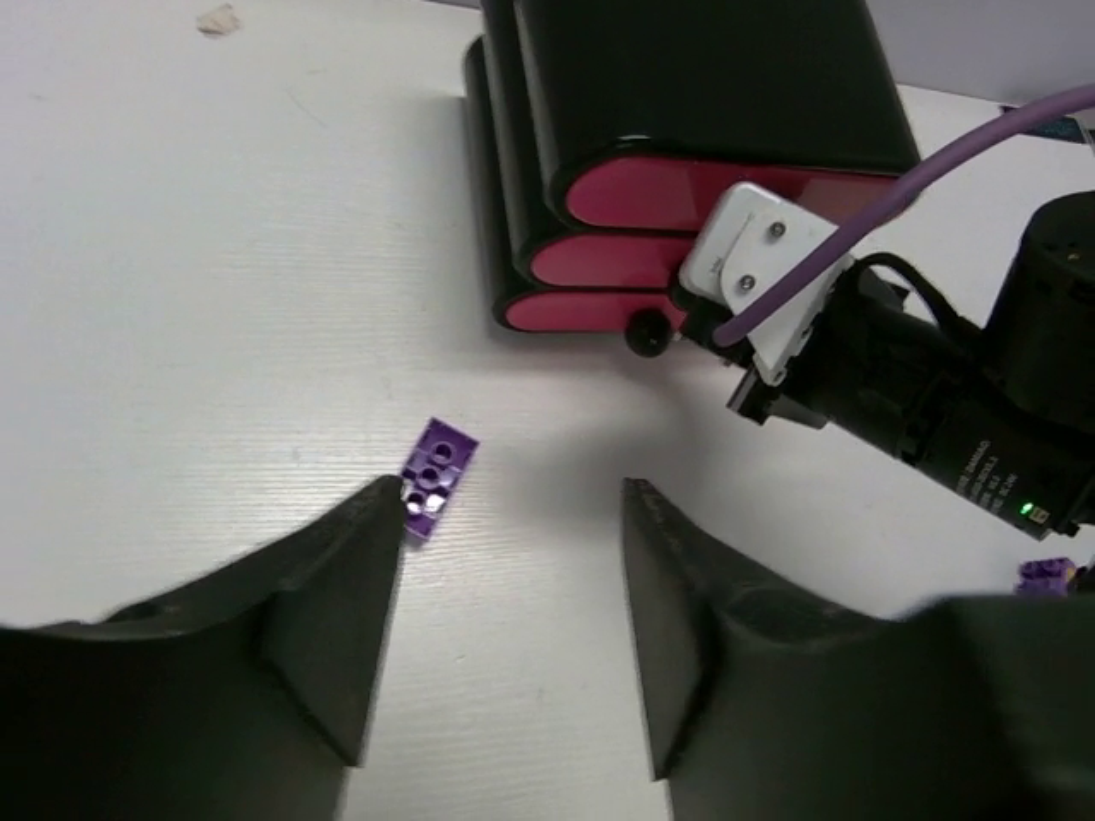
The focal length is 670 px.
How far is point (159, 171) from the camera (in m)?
0.406
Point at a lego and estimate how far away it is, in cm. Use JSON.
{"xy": [435, 478], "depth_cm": 37.7}
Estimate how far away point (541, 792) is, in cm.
35.4
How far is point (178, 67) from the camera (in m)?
0.432
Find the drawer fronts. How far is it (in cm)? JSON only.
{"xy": [620, 260], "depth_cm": 35.6}
